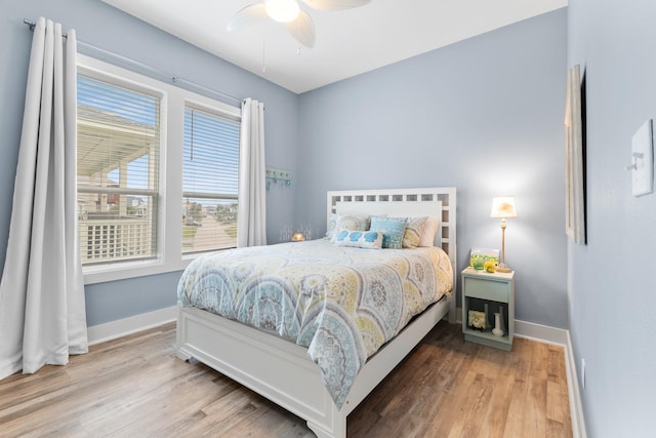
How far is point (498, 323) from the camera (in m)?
2.552
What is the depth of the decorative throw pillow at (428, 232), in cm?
294.5
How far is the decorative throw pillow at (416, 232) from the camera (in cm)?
285.7
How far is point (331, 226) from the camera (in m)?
3.529
